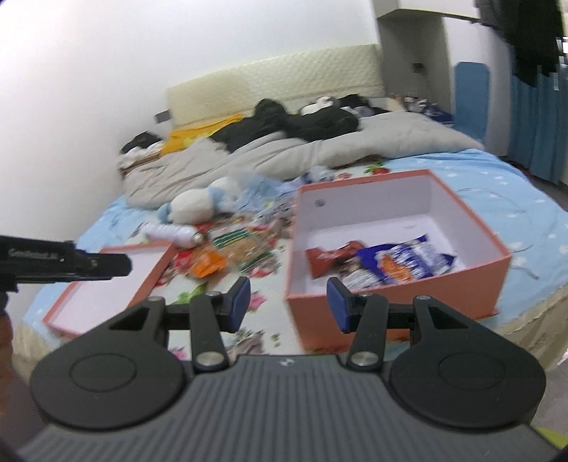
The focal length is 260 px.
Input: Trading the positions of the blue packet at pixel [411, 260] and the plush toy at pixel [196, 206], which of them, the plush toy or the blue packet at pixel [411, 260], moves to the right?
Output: The plush toy
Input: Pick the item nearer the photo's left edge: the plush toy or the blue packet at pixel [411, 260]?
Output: The plush toy
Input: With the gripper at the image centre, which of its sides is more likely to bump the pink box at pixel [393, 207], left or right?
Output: Right
